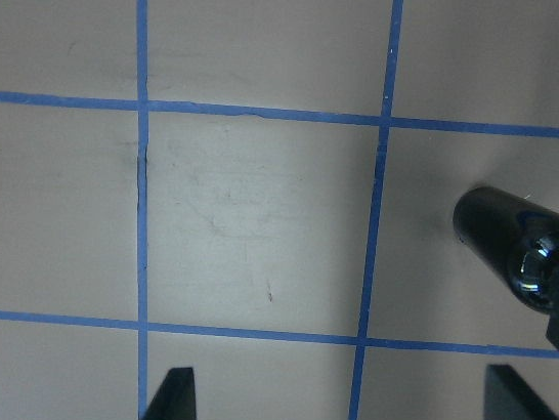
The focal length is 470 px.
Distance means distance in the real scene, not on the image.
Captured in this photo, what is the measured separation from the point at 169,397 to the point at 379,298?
405 mm

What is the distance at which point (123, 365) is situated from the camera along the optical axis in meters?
0.54

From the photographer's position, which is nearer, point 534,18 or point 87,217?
point 534,18

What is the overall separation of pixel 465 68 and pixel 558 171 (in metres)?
0.14

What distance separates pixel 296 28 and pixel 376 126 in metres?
0.12

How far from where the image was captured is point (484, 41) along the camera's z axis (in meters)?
0.44

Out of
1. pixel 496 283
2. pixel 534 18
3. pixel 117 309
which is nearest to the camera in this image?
pixel 534 18

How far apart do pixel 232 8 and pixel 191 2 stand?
3.9 cm

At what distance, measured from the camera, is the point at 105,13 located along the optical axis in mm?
458

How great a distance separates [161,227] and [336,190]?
187mm

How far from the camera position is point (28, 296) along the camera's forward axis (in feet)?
1.74

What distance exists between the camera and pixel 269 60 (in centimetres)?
45.8

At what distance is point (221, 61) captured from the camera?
461 millimetres

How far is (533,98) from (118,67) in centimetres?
40.7

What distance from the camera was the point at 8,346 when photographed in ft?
1.79

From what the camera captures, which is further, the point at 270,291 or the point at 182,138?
the point at 270,291

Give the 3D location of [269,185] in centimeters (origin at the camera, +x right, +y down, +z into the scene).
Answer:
(-1.0, -2.5, 48.6)

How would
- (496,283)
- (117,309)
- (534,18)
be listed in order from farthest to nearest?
(117,309) > (496,283) > (534,18)

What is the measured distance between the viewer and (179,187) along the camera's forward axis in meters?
0.49

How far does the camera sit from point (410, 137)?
0.47m

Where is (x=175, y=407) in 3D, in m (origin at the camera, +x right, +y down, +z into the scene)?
(-0.027, 0.052, 0.127)

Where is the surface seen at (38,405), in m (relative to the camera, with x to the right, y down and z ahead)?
(-0.277, 0.225, 0.559)

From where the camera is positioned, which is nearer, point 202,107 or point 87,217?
point 202,107
